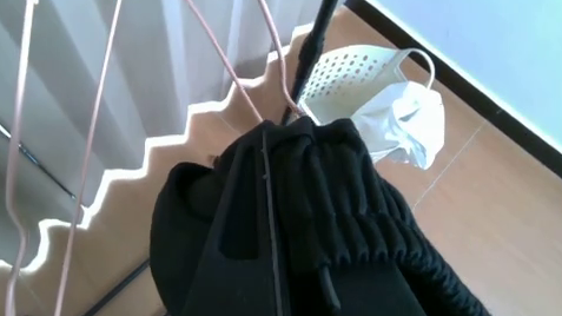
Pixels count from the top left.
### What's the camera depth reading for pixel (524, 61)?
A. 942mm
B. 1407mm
B. 1407mm

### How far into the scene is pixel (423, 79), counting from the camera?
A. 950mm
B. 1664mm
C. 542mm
B. 1664mm

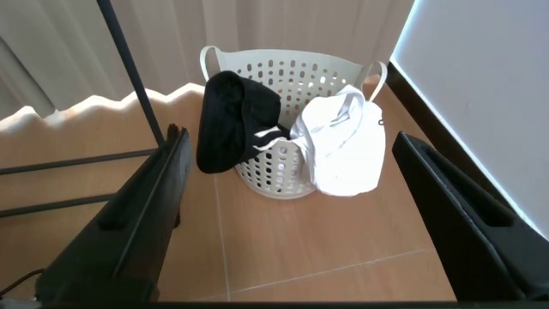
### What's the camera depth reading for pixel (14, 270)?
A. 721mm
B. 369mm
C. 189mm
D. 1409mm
A. 721mm

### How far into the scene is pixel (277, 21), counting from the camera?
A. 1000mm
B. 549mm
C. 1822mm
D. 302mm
A. 1000mm

